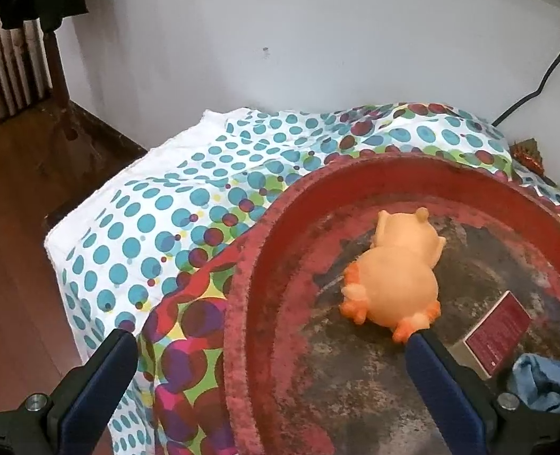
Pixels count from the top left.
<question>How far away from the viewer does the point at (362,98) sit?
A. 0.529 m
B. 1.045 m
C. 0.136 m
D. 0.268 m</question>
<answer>A</answer>
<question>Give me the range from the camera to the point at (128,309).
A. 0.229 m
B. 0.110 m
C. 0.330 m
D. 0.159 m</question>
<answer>C</answer>
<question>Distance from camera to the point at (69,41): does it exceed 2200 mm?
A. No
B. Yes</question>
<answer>A</answer>
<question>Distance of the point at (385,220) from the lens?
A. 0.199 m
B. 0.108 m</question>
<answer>A</answer>
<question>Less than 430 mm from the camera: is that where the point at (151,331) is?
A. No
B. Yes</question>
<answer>B</answer>
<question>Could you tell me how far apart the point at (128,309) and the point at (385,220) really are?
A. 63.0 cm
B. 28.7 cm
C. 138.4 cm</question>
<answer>B</answer>
